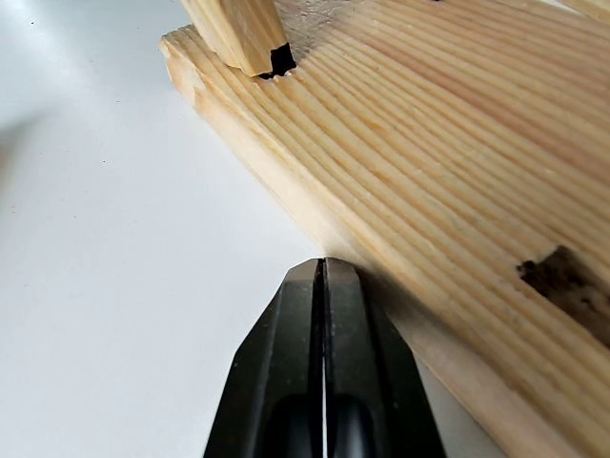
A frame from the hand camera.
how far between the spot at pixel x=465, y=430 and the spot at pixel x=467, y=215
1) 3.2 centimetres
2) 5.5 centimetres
2
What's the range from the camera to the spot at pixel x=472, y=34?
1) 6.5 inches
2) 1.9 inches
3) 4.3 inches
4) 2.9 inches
3
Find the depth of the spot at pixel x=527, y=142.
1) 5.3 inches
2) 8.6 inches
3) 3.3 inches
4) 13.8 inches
3
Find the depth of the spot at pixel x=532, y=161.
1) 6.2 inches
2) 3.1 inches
2
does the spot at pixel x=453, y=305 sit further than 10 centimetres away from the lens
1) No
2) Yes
1
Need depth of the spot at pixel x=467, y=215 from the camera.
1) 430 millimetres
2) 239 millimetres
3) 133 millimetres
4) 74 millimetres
4
